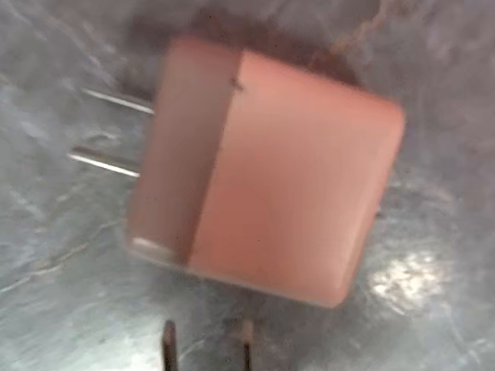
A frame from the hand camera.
The breadth of the pinkish beige plug is about 4.5cm.
The estimated distance from the prong near (88, 156) to the pinkish beige plug near (272, 146) is 5.0cm.
Seen from the camera, the pinkish beige plug lies at a depth of 9.4cm.
